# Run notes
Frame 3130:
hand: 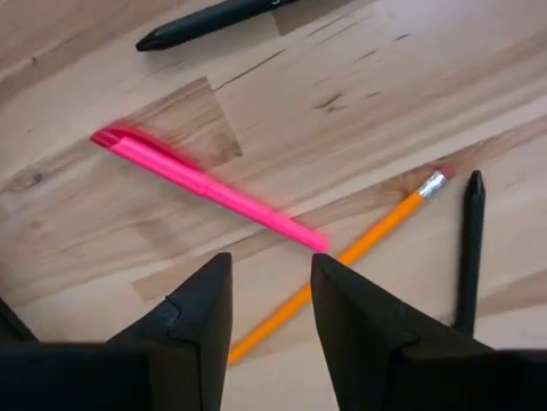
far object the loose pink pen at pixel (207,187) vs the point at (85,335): the point at (85,335)
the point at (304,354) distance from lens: 10.0 inches
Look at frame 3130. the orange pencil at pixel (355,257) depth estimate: 8.5 inches
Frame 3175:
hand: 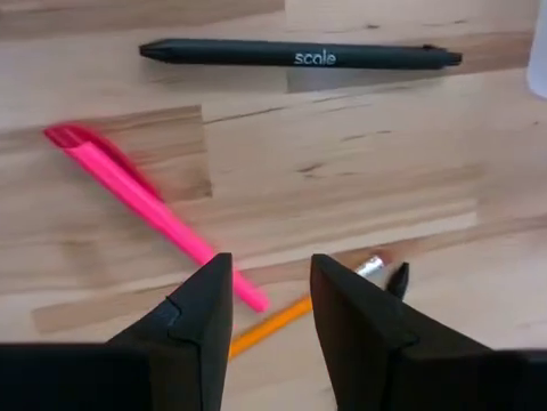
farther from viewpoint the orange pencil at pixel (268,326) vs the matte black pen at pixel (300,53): the orange pencil
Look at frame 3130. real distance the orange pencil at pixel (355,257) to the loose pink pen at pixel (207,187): 3.7 inches
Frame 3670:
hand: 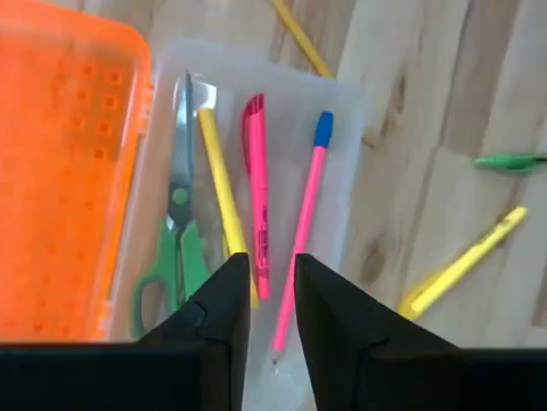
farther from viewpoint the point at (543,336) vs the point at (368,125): the point at (543,336)
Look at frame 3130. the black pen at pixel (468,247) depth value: 8.5 inches
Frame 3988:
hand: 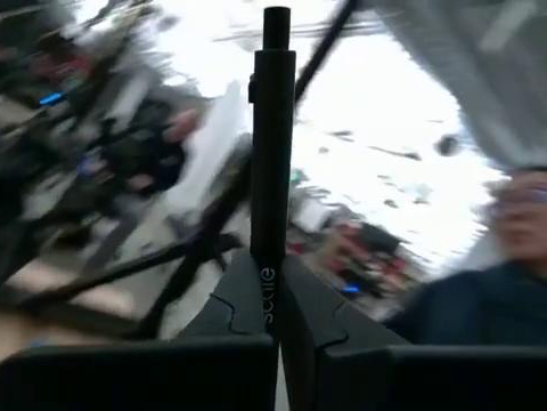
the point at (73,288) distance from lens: 24.1 inches
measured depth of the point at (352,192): 158.9 inches
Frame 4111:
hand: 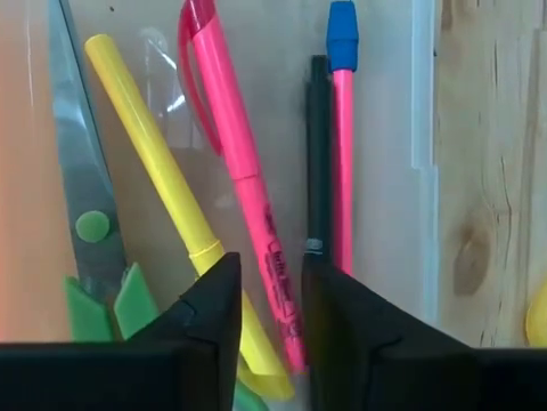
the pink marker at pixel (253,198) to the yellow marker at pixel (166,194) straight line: 1.1 inches
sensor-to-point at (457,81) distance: 6.3 inches
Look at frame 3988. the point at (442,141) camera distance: 144.0 inches
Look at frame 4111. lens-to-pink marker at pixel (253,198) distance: 5.0 inches
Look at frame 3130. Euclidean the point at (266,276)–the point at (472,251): 4.6 inches
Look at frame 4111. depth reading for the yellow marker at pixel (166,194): 4.6 inches
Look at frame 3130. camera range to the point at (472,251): 8.5 inches
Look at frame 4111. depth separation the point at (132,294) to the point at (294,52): 0.8 inches
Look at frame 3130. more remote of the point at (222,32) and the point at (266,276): the point at (266,276)
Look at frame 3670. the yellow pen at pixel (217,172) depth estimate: 9.4 inches
